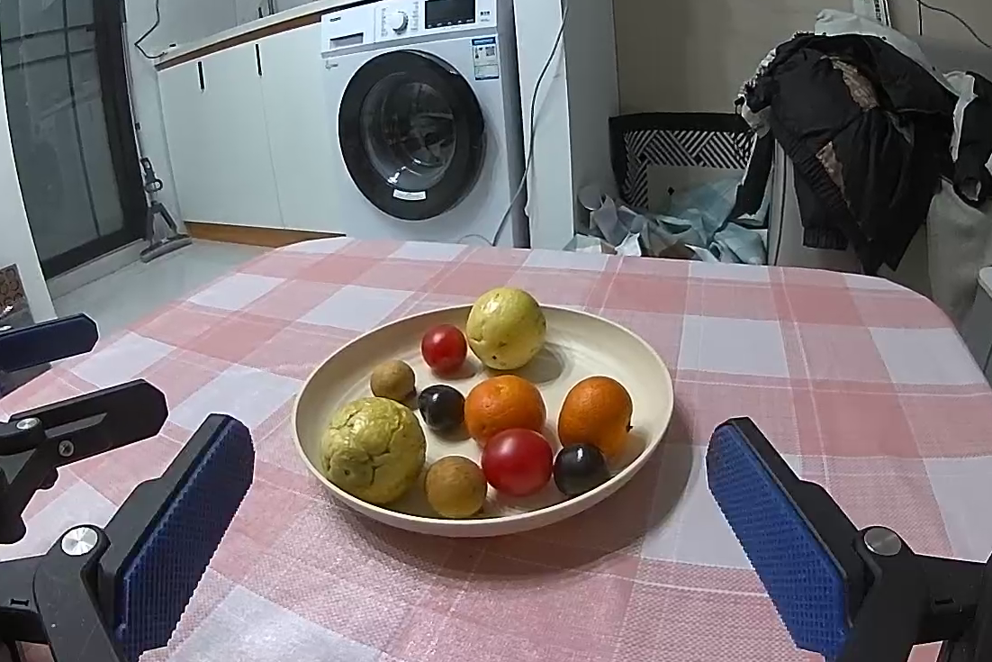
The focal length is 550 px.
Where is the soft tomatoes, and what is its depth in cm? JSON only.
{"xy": [517, 462], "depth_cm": 22.2}
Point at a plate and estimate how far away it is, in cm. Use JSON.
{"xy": [649, 359], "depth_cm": 28.8}
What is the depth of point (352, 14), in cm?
142.8
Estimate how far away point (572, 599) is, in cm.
17.9
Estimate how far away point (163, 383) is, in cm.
34.7
